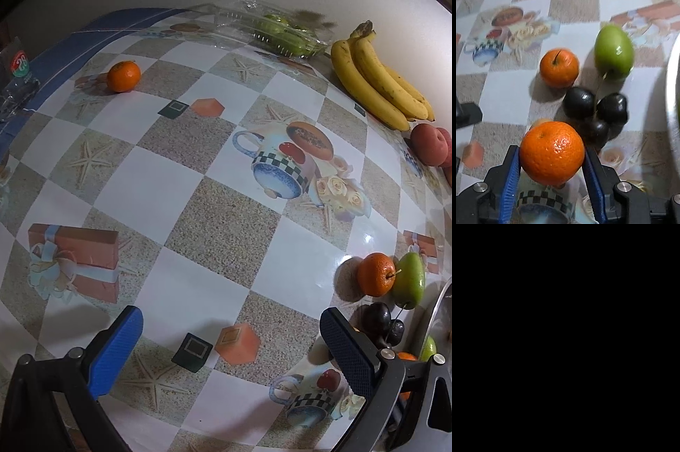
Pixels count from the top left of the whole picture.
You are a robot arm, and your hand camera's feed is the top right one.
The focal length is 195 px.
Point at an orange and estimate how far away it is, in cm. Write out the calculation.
Pixel: (559, 67)
Edges: (559, 48), (559, 89)
Size in the image = 89 − 48 = 41 px
Real size ≈ 3.7 cm
Distance = focal length × real size ÷ size in the image = 195 × 3.7 ÷ 41 = 17.6 cm
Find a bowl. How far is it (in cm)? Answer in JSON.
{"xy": [677, 61], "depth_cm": 12.6}
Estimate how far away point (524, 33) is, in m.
0.23
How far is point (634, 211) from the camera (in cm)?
6.1
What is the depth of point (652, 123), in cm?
14.7
